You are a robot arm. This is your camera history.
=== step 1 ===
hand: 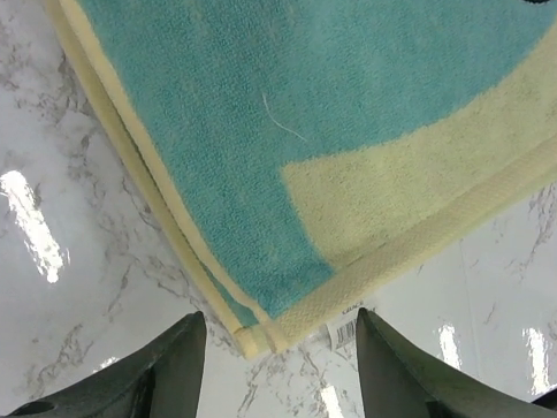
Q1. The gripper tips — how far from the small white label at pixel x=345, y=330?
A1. 8.7 cm

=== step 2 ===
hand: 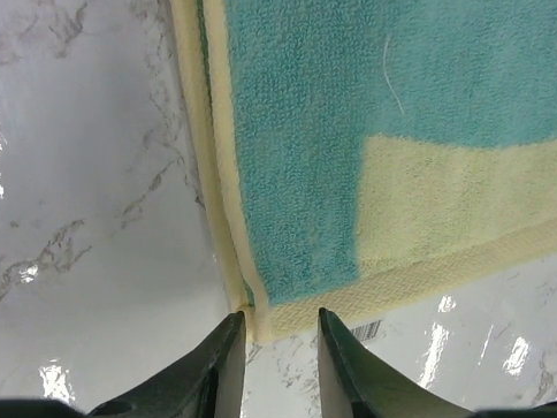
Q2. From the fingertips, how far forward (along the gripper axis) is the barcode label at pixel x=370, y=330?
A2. 2.8 cm

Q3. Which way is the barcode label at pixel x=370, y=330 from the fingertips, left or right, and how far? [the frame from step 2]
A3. Right 4.1 cm

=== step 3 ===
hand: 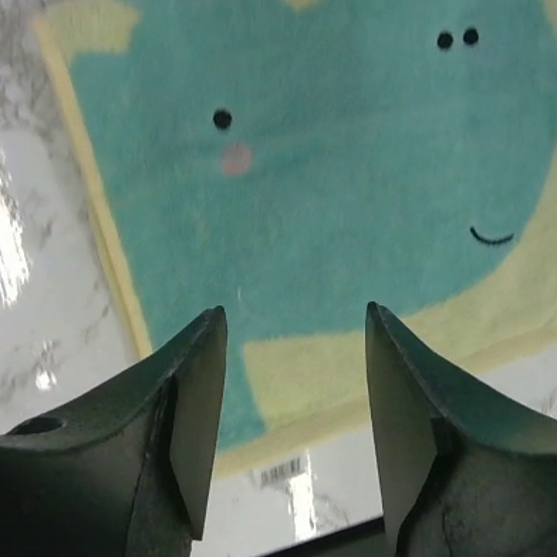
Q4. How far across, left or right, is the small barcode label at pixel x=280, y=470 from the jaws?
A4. Left 0.9 cm

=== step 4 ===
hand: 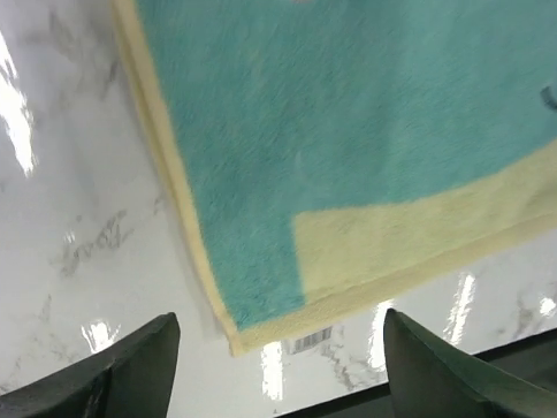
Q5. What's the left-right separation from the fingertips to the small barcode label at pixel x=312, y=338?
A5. Right 1.9 cm

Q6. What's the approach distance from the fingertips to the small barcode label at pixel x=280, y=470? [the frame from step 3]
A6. 2.5 cm

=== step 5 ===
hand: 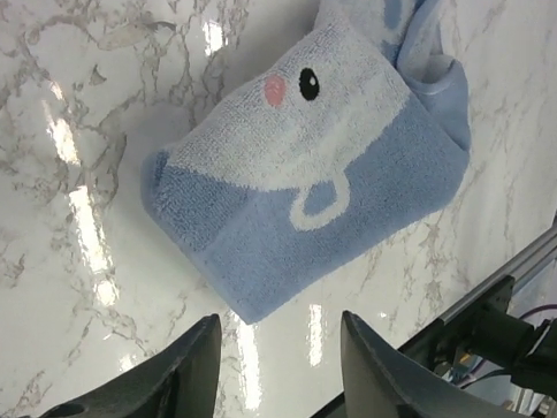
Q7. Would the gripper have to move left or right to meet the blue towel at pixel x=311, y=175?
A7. Right

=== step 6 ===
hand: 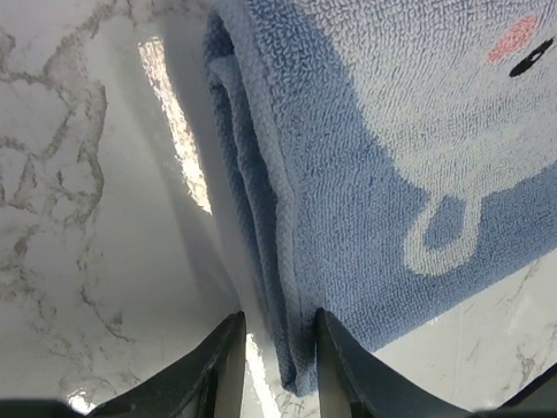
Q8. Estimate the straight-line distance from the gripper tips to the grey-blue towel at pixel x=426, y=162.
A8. 7.0 cm

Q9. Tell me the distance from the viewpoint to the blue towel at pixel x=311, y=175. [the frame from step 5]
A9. 22.3 cm

